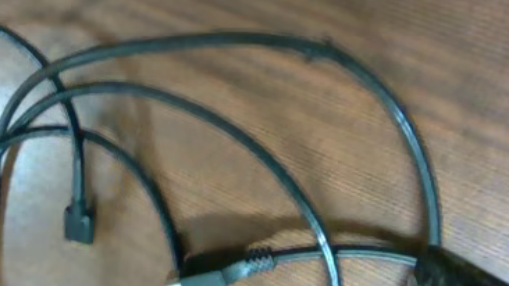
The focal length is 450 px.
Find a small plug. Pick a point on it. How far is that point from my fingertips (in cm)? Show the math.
Where the fingertips would meet: at (200, 271), depth ≈ 9.5 cm
Small plug: at (212, 270), depth ≈ 20.4 cm
Ahead = object depth - fingertip depth = 20.4 - 9.5 = 10.9 cm
Right of the fingertips ≈ 0.5 cm
Down from the fingertips ≈ 4.0 cm
Straight-line distance = sqrt(ahead^2 + right^2 + down^2) = sqrt(10.9^2 + 0.5^2 + 4.0^2) = 11.6 cm
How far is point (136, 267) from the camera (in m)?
0.23
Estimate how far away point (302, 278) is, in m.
0.20
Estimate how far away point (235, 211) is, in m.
0.21
